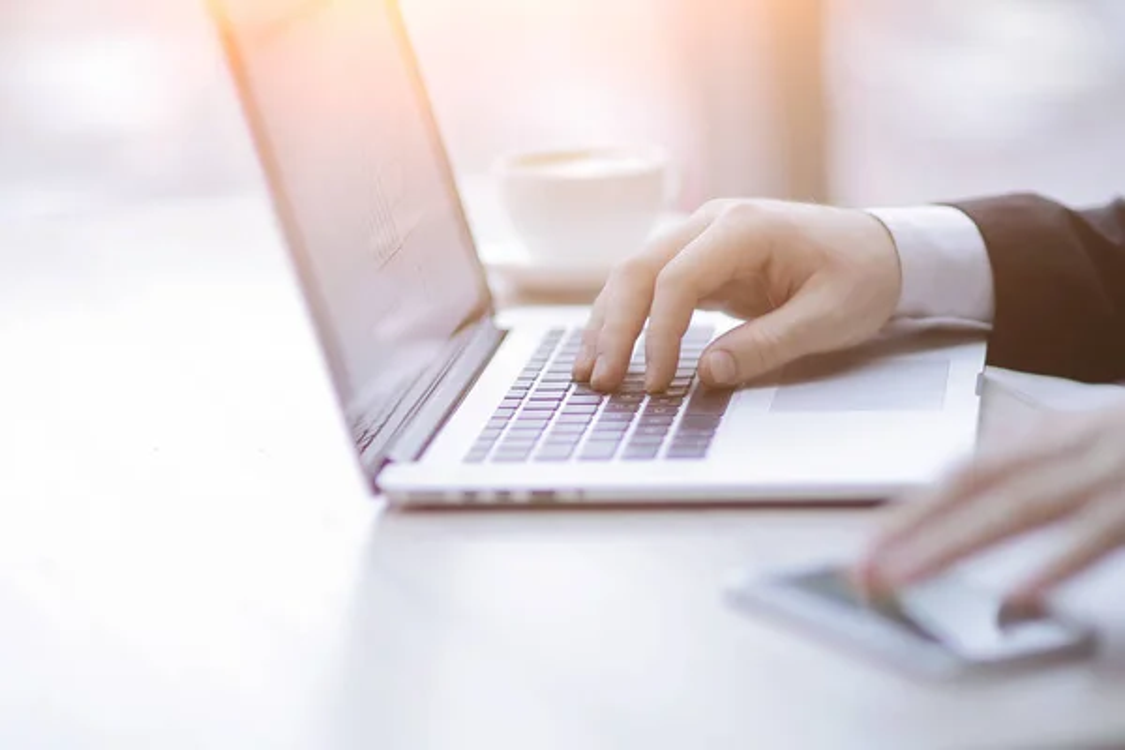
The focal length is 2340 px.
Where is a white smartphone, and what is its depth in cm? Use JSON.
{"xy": [915, 623], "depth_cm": 85.7}
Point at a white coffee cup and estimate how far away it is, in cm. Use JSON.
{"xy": [584, 201], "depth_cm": 140.1}
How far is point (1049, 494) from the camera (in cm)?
87.8
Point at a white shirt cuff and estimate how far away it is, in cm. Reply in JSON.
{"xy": [940, 265], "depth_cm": 119.0}
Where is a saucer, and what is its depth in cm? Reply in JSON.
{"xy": [550, 270], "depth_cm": 141.3}
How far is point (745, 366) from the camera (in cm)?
110.6
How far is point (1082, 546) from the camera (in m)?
0.861
